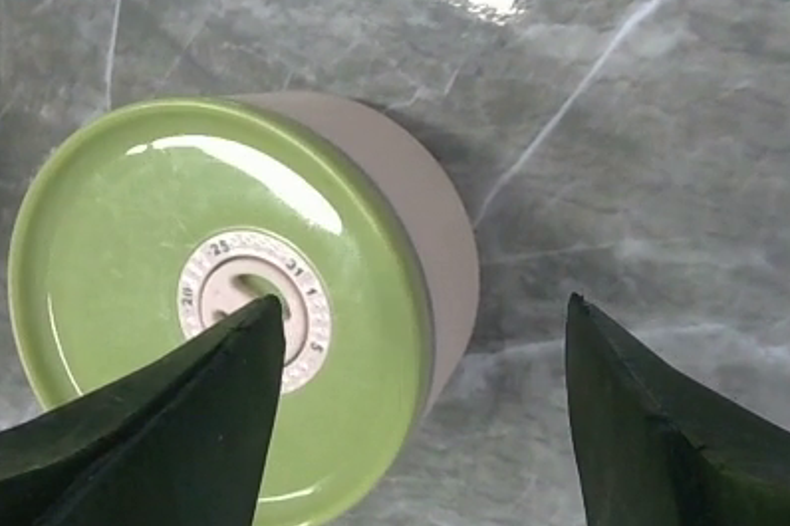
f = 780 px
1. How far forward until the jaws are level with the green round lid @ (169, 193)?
Approx. 4.2 centimeters.
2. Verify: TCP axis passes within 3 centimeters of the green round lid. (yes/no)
No.
